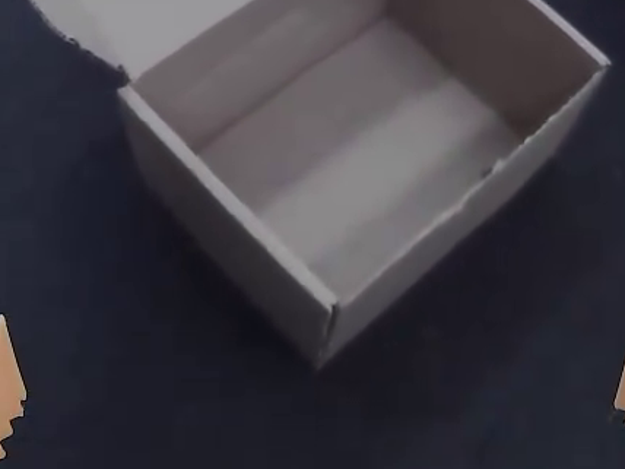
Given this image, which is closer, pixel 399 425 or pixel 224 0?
pixel 224 0

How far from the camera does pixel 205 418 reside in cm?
35.2

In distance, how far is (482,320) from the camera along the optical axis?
377 mm

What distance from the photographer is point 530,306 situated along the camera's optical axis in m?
0.382

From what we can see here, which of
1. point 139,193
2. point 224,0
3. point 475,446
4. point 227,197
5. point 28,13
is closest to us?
point 227,197

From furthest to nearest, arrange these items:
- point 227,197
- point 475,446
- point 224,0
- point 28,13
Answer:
point 28,13, point 475,446, point 224,0, point 227,197

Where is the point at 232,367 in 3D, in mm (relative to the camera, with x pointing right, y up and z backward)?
(-36, -61, -362)

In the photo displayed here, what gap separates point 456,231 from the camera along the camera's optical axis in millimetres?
347

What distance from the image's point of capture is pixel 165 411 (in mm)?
352

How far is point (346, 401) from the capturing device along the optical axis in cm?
35.9

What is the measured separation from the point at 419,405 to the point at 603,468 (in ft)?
0.321

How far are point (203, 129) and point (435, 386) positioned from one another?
167mm

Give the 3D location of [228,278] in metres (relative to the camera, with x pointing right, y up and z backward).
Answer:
(-0.039, -0.021, -0.378)

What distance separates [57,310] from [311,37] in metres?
0.186

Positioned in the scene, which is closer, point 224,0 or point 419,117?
point 224,0

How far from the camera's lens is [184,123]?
1.222ft

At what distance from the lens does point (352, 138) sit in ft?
1.353

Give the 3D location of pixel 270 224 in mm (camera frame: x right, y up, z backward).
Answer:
(-20, 5, -391)

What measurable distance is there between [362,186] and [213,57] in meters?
0.103

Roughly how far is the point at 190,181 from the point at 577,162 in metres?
0.217

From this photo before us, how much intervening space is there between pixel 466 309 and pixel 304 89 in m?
0.143

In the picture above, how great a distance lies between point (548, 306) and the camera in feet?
1.254

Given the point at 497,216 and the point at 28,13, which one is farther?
the point at 28,13
